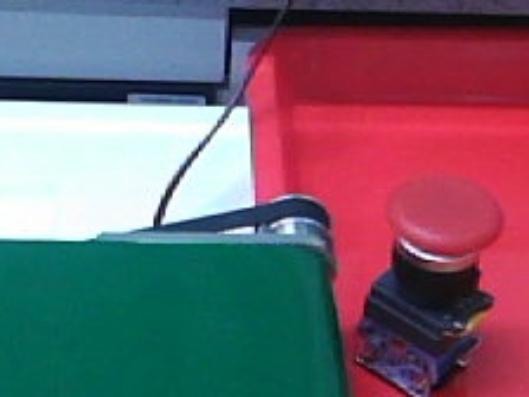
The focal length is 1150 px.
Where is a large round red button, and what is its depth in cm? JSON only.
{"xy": [447, 216], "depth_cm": 38.2}
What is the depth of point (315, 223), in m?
0.394
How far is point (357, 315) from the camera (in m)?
0.459
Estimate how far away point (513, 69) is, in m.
0.549
